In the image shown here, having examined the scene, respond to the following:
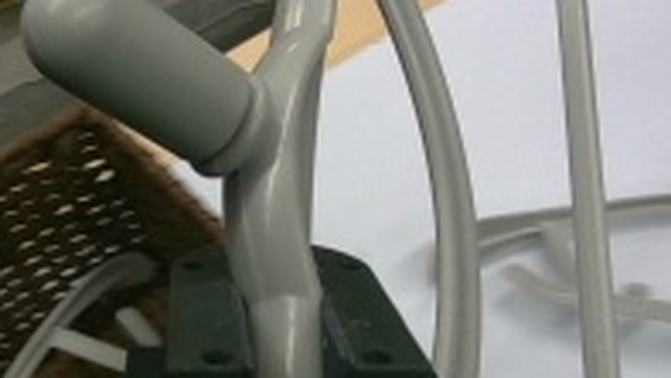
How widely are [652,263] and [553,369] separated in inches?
3.23

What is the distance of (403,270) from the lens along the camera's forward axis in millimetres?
411

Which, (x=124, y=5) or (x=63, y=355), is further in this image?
(x=63, y=355)

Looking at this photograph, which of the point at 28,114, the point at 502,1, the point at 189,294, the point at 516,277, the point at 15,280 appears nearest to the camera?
the point at 189,294

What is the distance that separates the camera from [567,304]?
0.379m

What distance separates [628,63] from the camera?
0.511 metres

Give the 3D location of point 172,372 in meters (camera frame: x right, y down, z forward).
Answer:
(-0.017, 0.019, 0.075)

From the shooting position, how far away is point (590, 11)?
548 millimetres

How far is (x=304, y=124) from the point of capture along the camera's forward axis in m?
0.099

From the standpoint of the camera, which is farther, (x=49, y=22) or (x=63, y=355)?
(x=63, y=355)

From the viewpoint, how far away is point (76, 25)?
0.071 metres

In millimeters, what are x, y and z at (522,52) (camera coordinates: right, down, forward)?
(120, -88, 525)

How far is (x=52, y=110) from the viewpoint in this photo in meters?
1.587

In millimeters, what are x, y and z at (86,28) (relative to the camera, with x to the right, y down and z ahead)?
(-24, -16, 71)

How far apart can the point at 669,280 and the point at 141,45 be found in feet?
1.232

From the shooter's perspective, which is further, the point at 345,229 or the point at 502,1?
the point at 502,1

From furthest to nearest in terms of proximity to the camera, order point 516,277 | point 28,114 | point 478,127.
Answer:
point 28,114
point 478,127
point 516,277

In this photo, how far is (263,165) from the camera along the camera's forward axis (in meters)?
0.092

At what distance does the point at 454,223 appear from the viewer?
6.86 inches

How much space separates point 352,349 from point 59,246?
0.309 m

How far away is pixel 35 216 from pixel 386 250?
191 mm

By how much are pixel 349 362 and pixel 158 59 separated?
38 mm

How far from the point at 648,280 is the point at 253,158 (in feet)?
1.150
